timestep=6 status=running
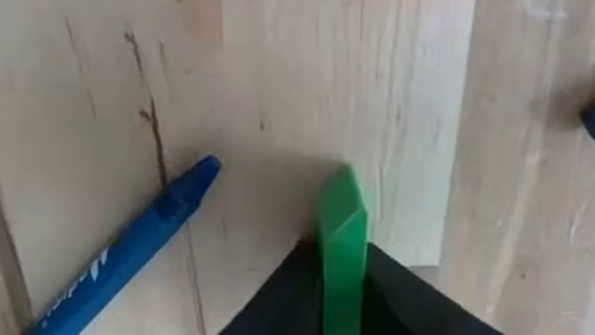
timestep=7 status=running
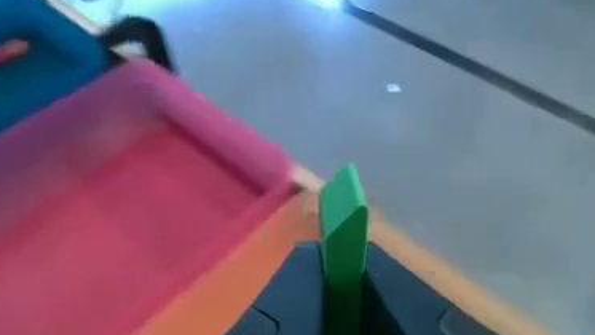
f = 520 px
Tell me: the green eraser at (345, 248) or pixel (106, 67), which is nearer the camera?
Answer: the green eraser at (345, 248)
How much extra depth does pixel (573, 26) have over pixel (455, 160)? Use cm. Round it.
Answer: 48 cm
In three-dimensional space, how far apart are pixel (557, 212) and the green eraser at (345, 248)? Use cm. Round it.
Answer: 159 cm
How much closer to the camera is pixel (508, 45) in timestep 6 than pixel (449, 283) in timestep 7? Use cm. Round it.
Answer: 22 cm
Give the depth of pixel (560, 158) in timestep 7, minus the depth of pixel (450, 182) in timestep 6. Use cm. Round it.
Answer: 153 cm
